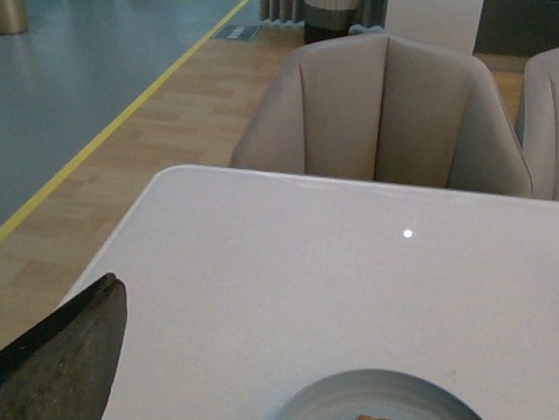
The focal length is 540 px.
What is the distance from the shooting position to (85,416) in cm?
8.7

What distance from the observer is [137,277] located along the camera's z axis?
65.1 cm

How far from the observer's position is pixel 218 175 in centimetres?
88.6

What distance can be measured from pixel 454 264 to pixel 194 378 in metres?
0.360

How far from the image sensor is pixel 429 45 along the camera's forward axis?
0.836 metres

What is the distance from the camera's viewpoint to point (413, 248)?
723 mm

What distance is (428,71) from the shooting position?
0.832m

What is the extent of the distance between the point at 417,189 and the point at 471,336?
349 millimetres

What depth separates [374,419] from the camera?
0.447 m

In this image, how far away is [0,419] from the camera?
0.220 ft

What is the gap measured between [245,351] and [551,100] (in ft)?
2.031

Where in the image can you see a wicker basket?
(333,4)

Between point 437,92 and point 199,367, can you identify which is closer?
point 199,367

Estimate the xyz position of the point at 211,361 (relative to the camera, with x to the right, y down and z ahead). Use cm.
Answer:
(-6.6, 14.8, 53.9)

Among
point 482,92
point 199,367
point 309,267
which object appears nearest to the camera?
point 199,367

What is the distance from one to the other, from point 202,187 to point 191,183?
0.023m

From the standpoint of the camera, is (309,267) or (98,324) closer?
(98,324)

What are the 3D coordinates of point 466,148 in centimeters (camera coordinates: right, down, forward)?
(29.7, -9.8, 84.7)
